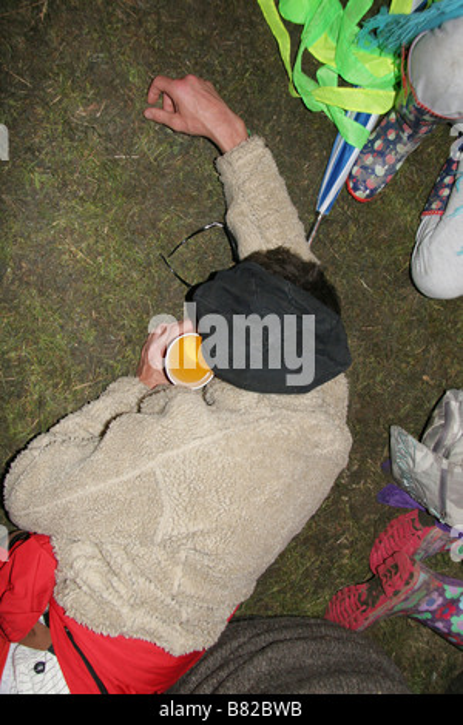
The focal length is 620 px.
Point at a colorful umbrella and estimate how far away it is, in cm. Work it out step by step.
Location: (338, 170)
Opposite edges: (309, 246), (363, 113)
Apparent span = √((363 - 309)² + (246 - 113)²) = 144 px
Actual span ≈ 27.4 cm
Distance = focal length · actual span / apparent span = 620 · 27.4 / 144 = 118.0 cm
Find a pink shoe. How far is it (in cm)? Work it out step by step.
Location: (375, 594)
Opposite edges: (331, 620), (417, 566)
Apparent span = √((417 - 331)² + (620 - 566)²) = 102 px
Actual span ≈ 20.1 cm
Distance = focal length · actual span / apparent span = 620 · 20.1 / 102 = 122.2 cm
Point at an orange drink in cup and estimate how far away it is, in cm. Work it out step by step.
Location: (187, 361)
Opposite edges: (181, 335), (193, 389)
Apparent span = √((193 - 181)² + (389 - 335)²) = 55 px
Actual span ≈ 8.9 cm
Distance = focal length · actual span / apparent span = 620 · 8.9 / 55 = 100.3 cm
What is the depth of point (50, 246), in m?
1.090
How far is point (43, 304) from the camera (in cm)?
109.4
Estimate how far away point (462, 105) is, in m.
0.981
